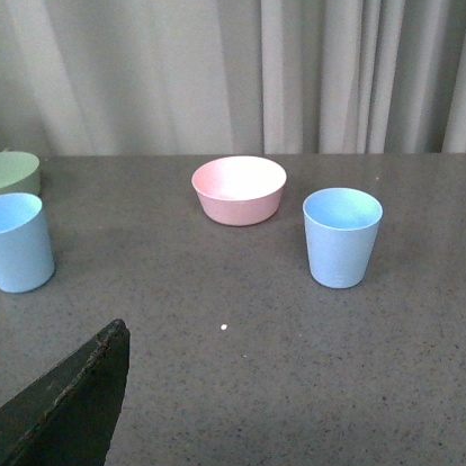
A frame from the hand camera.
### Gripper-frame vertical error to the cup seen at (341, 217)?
Shift 15.9 centimetres down.

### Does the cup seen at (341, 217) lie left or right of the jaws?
Confirmed: right.

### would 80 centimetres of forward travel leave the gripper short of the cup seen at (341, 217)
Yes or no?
no

